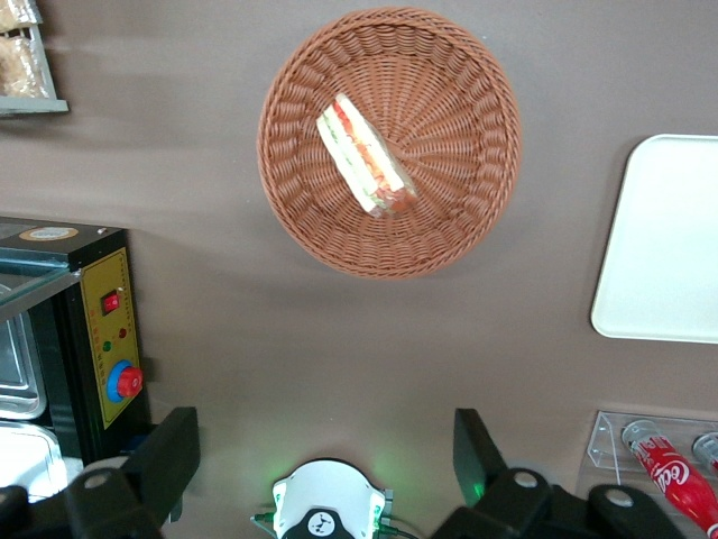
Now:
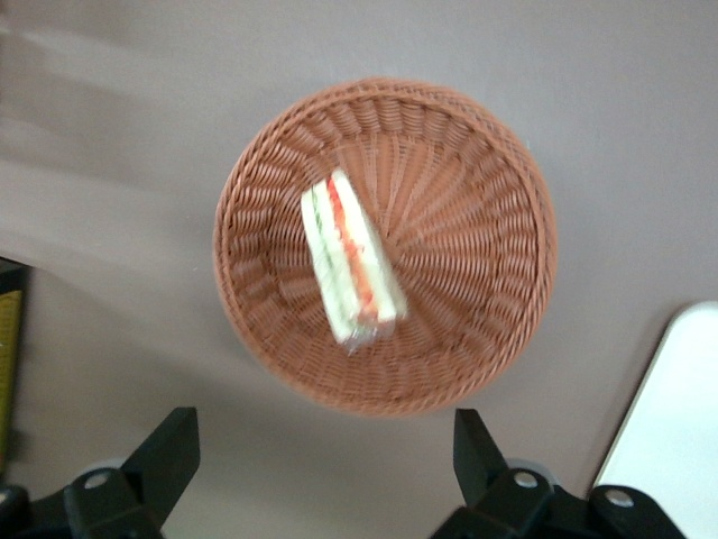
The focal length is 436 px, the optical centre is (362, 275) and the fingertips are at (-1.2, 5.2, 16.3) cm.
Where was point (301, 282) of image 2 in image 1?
[330, 190]
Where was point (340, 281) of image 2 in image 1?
[359, 172]
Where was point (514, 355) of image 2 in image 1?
[503, 206]
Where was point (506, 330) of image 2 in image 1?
[493, 190]
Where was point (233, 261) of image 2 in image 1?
[277, 183]
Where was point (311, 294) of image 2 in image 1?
[340, 198]
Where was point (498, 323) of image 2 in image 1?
[487, 187]
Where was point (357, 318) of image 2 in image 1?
[376, 193]
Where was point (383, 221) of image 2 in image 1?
[382, 125]
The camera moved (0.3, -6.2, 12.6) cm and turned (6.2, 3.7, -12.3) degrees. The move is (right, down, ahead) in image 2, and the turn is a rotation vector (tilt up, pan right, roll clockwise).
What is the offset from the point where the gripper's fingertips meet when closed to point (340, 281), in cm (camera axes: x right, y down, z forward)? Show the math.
Same point in image 1: (359, 172)
Lens distortion: small
Without the rotation = (359, 172) rotated by (-6.2, -3.7, 12.3) degrees = (348, 219)
Shift in y = 219 - 281 = -62 px
Pixels from centre = 219 - 275 = -56 px
Depth = (focal length · move down - pixels from centre · move ahead) / shift = (436 · (-6.2) - (-56) · 12.6) / (-62) = (-2703.2 - (-705.6)) / (-62) = -1997.6 / (-62) = 32.2 cm
Right of the camera = (x - centre x) · depth / focal length = (340 - 362) · 32.2 / 436 = -1.6 cm
Down from the camera = (y - centre y) · depth / focal length = (281 - 275) · 32.2 / 436 = 0.4 cm
Offset = (right, down, depth) - fingertips = (-1.6, 0.4, 32.2) - (-1.2, 5.2, 16.3) = (-0.4, -4.8, 15.9) cm
Between the fingers? no
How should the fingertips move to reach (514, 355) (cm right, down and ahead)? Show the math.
Same point in image 1: (503, 206)
Lens distortion: small
Without the rotation = (503, 206) rotated by (-6.2, -3.7, 12.3) degrees = (478, 282)
Shift in y = 282 - 355 = -73 px
Pixels from centre = 282 - 275 = 7 px
Depth = (focal length · move down - pixels from centre · move ahead) / shift = (436 · (-6.2) - 7 · 12.6) / (-73) = (-2703.2 - 88.2) / (-73) = -2791.4 / (-73) = 38.2 cm
Right of the camera = (x - centre x) · depth / focal length = (514 - 362) · 38.2 / 436 = 13.3 cm
Down from the camera = (y - centre y) · depth / focal length = (355 - 275) · 38.2 / 436 = 7.0 cm
Offset = (right, down, depth) - fingertips = (13.3, 7.0, 38.2) - (-1.2, 5.2, 16.3) = (14.5, 1.8, 21.9) cm
Between the fingers? no
